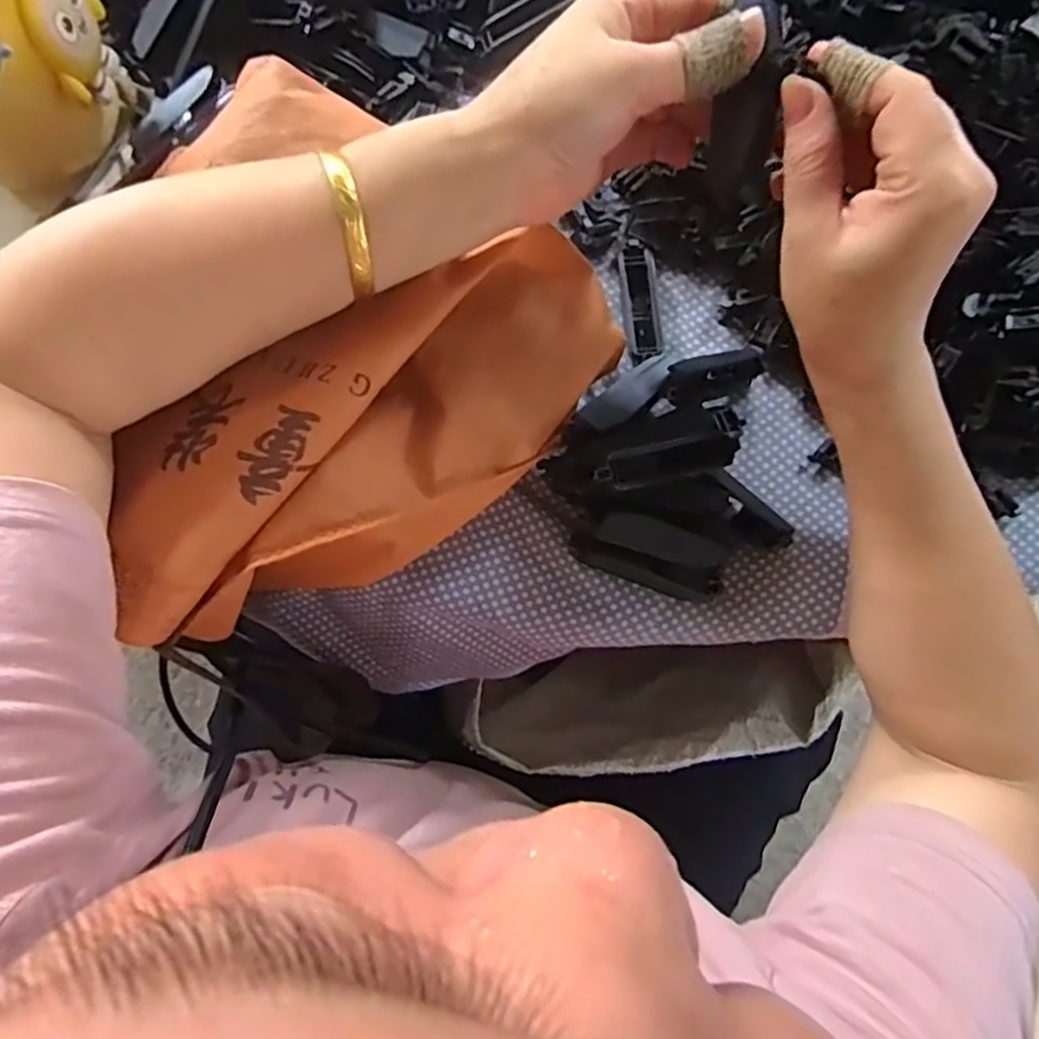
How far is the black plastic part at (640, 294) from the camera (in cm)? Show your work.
Edges: (633, 238), (646, 360)
True span: about 6.6 cm
Apparent span = sqrt((646 - 633)^2 + (360 - 238)^2) = 123 px
Focal length: about 690 px
Distance from the camera = focal length * true span / apparent span = 690 * 6.6 / 123 = 37.0 cm
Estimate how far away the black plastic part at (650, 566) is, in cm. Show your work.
Edges: (575, 530), (721, 585)
True span: about 7.7 cm
Apparent span = sqrt((721 - 575)^2 + (585 - 530)^2) = 156 px
Distance from the camera = focal length * true span / apparent span = 690 * 7.7 / 156 = 34.1 cm
